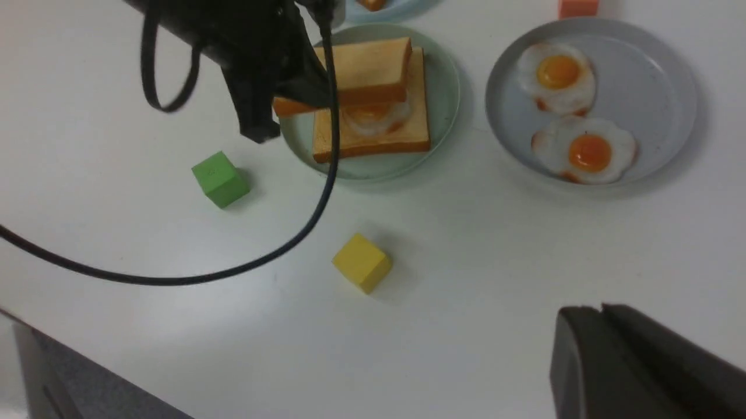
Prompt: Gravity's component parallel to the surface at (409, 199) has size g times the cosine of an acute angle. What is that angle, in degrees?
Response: 90

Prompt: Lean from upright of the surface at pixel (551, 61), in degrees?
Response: 82

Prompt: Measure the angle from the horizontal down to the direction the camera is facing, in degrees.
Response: 64

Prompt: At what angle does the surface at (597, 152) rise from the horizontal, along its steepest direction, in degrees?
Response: 5

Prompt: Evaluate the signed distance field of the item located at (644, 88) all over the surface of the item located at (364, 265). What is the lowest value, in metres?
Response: 0.157

